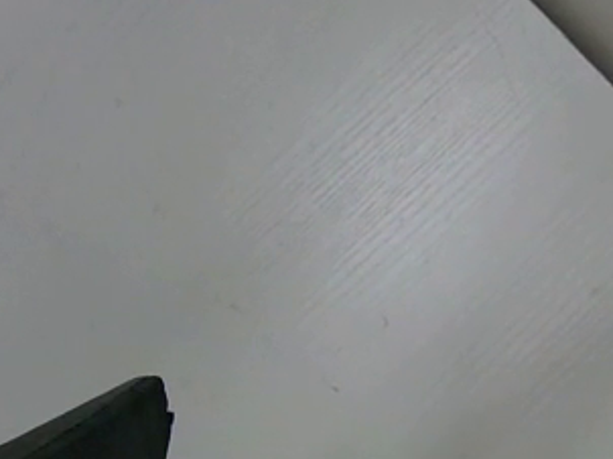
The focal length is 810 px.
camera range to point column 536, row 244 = 335 millimetres
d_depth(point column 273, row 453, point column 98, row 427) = 236 millimetres
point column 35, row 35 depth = 386 millimetres
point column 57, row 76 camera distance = 383 millimetres
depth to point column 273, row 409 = 357 millimetres
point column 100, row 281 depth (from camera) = 376 millimetres
